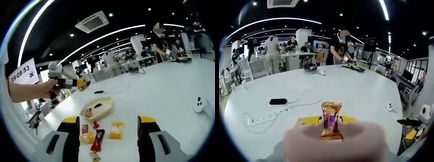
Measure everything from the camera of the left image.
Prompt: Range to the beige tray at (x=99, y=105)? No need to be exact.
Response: I'd estimate 43 cm.

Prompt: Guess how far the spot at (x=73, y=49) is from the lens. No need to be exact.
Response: 379 cm or so.

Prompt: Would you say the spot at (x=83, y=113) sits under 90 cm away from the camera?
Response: Yes.

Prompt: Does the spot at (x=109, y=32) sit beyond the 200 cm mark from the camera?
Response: Yes.

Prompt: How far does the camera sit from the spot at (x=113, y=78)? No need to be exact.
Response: That's 108 cm.

